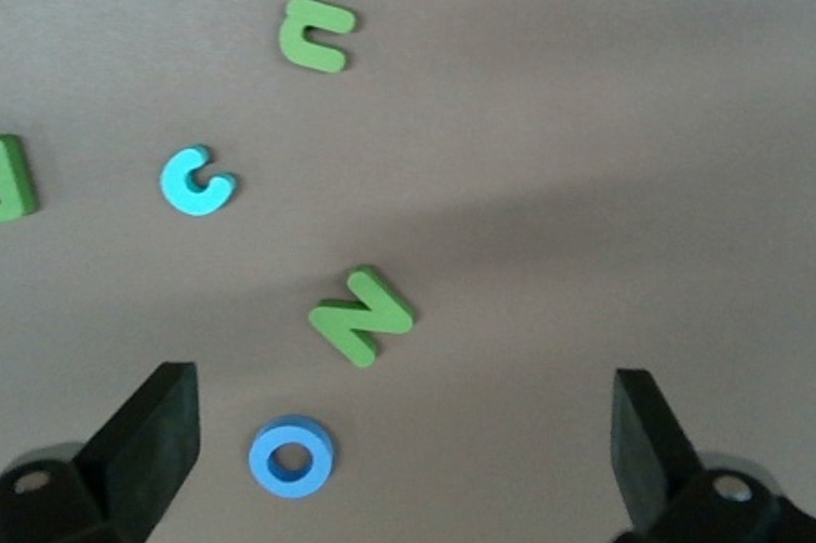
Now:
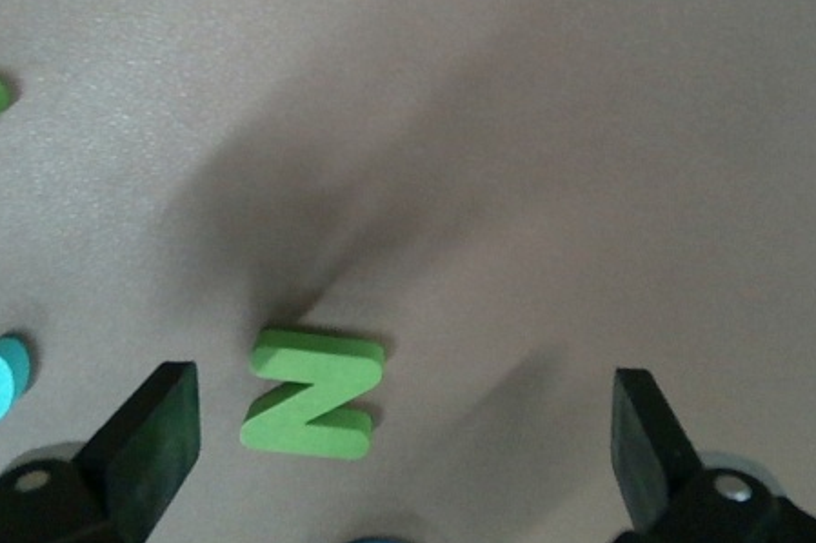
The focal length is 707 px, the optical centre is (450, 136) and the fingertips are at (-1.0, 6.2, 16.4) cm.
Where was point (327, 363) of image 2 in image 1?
[387, 303]
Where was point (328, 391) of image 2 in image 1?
[375, 319]
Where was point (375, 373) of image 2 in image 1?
[407, 324]
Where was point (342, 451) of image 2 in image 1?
[355, 357]
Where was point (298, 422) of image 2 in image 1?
[347, 325]
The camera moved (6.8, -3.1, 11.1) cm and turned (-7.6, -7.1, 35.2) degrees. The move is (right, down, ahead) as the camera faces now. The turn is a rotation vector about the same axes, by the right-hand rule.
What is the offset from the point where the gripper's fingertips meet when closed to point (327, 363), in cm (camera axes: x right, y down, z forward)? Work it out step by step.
Match in image 1: (387, 303)
Lens distortion: small
Corrected for the turn = (387, 303) rotated by (7.6, 7.1, -35.2) degrees = (548, 192)
Parallax in x = 548 - 327 = 221 px
Pixels from centre = 548 - 450 = 98 px
Depth = (focal length · move right - pixels from centre · move ahead) / parallax = (707 · 6.8 - 98 · 11.1) / 221 = (4807.6 - 1087.8) / 221 = 3719.8 / 221 = 16.8 cm
Right of the camera = (x - centre x) · depth / focal length = (327 - 450) · 16.8 / 707 = -2.9 cm
Down from the camera = (y - centre y) · depth / focal length = (363 - 136) · 16.8 / 707 = 5.4 cm
Offset = (right, down, depth) - fingertips = (-2.9, 5.4, 16.8) - (-1.0, 6.2, 16.4) = (-1.9, -0.8, 0.4) cm
Between the fingers? yes
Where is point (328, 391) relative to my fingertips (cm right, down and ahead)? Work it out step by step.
Match in image 1: (375, 319)
Lens distortion: small
Corrected for the turn = (375, 319) rotated by (7.6, 7.1, -35.2) degrees = (547, 211)
Parallax in x = 547 - 328 = 219 px
Pixels from centre = 547 - 450 = 97 px
Depth = (focal length · move right - pixels from centre · move ahead) / parallax = (707 · 6.8 - 97 · 11.1) / 219 = (4807.6 - 1076.7) / 219 = 3730.9 / 219 = 17.0 cm
Right of the camera = (x - centre x) · depth / focal length = (328 - 450) · 17.0 / 707 = -2.9 cm
Down from the camera = (y - centre y) · depth / focal length = (391 - 136) · 17.0 / 707 = 6.1 cm
Offset = (right, down, depth) - fingertips = (-2.9, 6.1, 17.0) - (-1.0, 6.2, 16.4) = (-1.9, -0.1, 0.6) cm
Between the fingers? maybe
